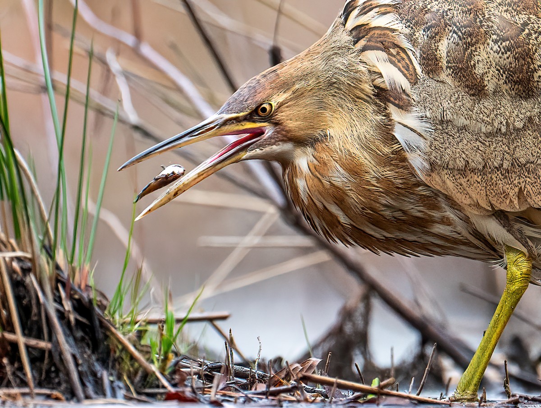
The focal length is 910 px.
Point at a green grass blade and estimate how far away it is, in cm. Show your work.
Position in the image: (82, 157)
Edges: (71, 263), (75, 3)
Apparent span = sqrt((75 - 71)^2 + (263 - 3)^2) = 260 px
Physical span ≈ 17.0 cm
Distance from the camera = focal length * physical span / apparent span = 910 * 17.0 / 260 = 59.5 cm
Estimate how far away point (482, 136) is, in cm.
73.4
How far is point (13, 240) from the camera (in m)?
0.57
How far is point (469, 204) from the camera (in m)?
0.74
